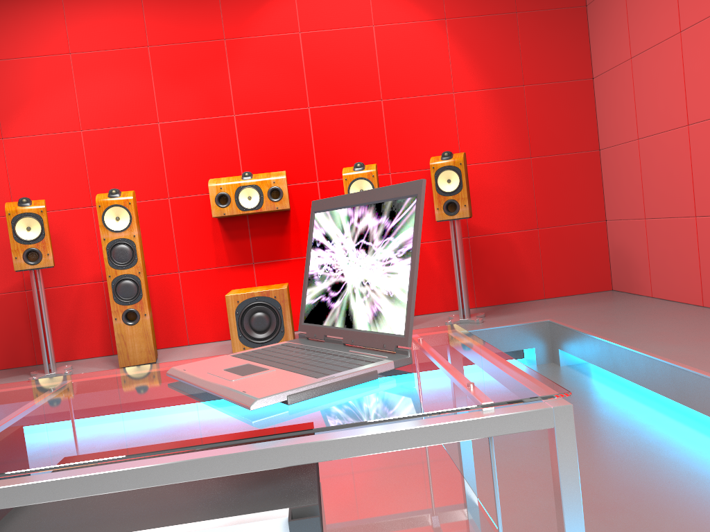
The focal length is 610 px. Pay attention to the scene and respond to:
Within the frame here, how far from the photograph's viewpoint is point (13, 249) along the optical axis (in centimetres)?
348

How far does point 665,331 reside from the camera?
9.58 feet

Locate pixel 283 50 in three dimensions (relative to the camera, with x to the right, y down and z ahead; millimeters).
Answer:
(-475, -1444, 4111)

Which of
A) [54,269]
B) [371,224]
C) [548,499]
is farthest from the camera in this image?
[54,269]

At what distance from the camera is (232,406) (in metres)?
0.84

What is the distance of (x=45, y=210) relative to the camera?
354 cm

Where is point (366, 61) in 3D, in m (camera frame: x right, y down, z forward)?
(0.08, -1.38, 4.16)

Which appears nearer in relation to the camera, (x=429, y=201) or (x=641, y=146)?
(x=641, y=146)

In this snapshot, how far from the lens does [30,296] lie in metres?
4.06

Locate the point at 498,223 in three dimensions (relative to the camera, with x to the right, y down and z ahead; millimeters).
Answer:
(1006, -298, 4300)

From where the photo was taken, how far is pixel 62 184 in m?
4.04

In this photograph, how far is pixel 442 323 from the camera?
384 centimetres

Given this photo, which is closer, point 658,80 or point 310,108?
point 658,80

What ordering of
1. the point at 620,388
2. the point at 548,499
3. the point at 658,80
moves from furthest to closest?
1. the point at 658,80
2. the point at 620,388
3. the point at 548,499

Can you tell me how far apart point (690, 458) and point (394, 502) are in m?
1.59

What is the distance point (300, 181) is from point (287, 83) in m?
0.66

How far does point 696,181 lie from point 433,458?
9.55ft

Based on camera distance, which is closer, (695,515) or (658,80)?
(695,515)

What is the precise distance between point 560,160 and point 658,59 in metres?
0.95

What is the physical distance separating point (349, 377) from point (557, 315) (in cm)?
306

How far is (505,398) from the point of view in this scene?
2.40ft

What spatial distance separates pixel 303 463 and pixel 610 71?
13.4 feet

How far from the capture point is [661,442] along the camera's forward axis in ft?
7.40
